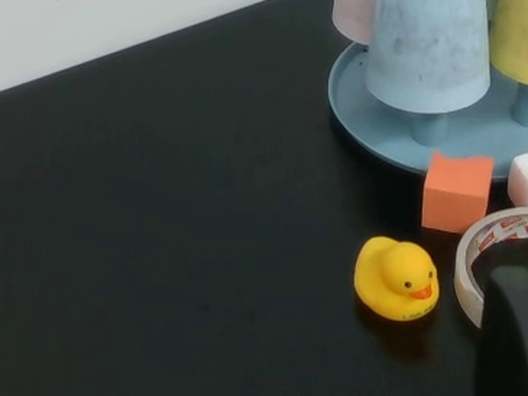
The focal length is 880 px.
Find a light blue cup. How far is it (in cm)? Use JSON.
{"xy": [428, 72], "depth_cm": 53.1}
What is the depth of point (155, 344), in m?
0.49
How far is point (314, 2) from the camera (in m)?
0.76
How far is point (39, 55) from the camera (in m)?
0.70
